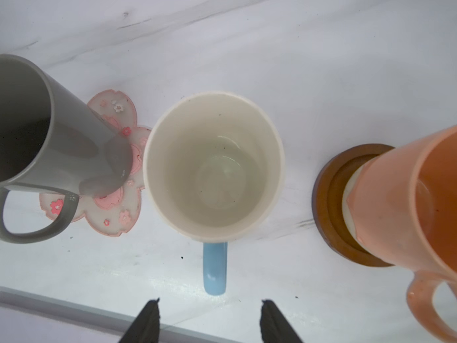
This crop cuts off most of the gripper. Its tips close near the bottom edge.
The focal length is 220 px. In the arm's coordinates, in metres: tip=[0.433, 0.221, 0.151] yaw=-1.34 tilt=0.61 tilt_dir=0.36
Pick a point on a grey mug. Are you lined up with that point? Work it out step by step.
Grey mug: at (12, 126)
Where the gripper would land if lowered straight down: (222, 263)
Error right in the picture ≈ -0.157 m
Error up in the picture ≈ 0.104 m
Picture right, in the arm's axes = (cos(yaw), sin(yaw)) = (cos(-1.34), sin(-1.34)) = (0.229, -0.973)
Picture up, in the arm's axes = (-sin(yaw), cos(yaw)) = (0.973, 0.229)
Move = error right × picture right + error up × picture up = -0.157 × (0.229, -0.973) + 0.104 × (0.973, 0.229) = (0.065, 0.177) m
Target = tip + move = (0.433, 0.221) + (0.065, 0.177) = (0.498, 0.398) m
Distance to move = √(0.065² + 0.177²) = 0.189 m
Lined up (within 0.02 m)? 0.189 ≥ 0.02, so no
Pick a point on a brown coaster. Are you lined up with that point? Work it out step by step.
Brown coaster: at (331, 206)
Where the gripper would land if lowered straight down: (222, 263)
Error right in the picture ≈ 0.106 m
Error up in the picture ≈ 0.054 m
Picture right, in the arm's axes = (cos(yaw), sin(yaw)) = (cos(-1.34), sin(-1.34)) = (0.229, -0.973)
Picture up, in the arm's axes = (-sin(yaw), cos(yaw)) = (0.973, 0.229)
Move = error right × picture right + error up × picture up = 0.106 × (0.229, -0.973) + 0.054 × (0.973, 0.229) = (0.077, -0.091) m
Target = tip + move = (0.433, 0.221) + (0.077, -0.091) = (0.510, 0.130) m
Distance to move = √(0.077² + (-0.091)²) = 0.119 m
Lined up (within 0.02 m)? 0.119 ≥ 0.02, so no
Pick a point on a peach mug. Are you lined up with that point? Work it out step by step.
Peach mug: at (456, 206)
Where the gripper would land if lowered straight down: (222, 263)
Error right in the picture ≈ 0.191 m
Error up in the picture ≈ 0.052 m
Picture right, in the arm's axes = (cos(yaw), sin(yaw)) = (cos(-1.34), sin(-1.34)) = (0.229, -0.973)
Picture up, in the arm's axes = (-sin(yaw), cos(yaw)) = (0.973, 0.229)
Move = error right × picture right + error up × picture up = 0.191 × (0.229, -0.973) + 0.052 × (0.973, 0.229) = (0.094, -0.174) m
Target = tip + move = (0.433, 0.221) + (0.094, -0.174) = (0.527, 0.047) m
Distance to move = √(0.094² + (-0.174)²) = 0.198 m
Lined up (within 0.02 m)? 0.198 ≥ 0.02, so no
